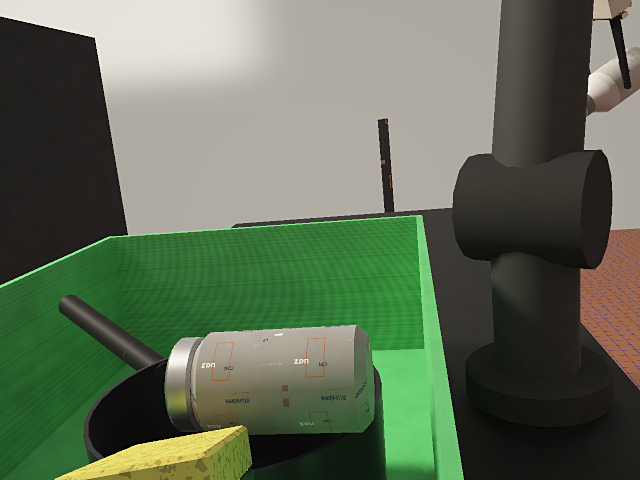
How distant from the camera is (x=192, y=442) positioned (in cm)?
27.0

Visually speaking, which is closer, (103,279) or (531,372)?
(531,372)

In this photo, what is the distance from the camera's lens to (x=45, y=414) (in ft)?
1.984

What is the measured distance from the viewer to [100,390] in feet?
2.318

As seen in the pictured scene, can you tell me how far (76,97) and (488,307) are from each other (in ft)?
4.138

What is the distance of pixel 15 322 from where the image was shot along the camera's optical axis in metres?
0.569

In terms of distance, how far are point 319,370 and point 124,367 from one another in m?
0.524

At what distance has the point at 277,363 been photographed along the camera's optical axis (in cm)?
32.5

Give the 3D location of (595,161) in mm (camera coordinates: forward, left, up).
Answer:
(515, -239, 68)

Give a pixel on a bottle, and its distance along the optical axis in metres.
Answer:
(612, 83), 0.730 metres

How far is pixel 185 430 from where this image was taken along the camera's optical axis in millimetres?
346

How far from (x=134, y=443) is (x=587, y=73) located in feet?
1.648

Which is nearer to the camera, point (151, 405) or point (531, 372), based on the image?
point (151, 405)

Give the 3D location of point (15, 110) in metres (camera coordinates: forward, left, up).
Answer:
(1.341, 0.688, 0.293)

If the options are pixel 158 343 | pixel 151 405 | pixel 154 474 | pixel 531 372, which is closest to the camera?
pixel 154 474

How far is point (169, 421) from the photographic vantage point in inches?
19.07

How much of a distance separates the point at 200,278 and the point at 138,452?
0.492 metres

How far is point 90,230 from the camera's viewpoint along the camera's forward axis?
1628 millimetres
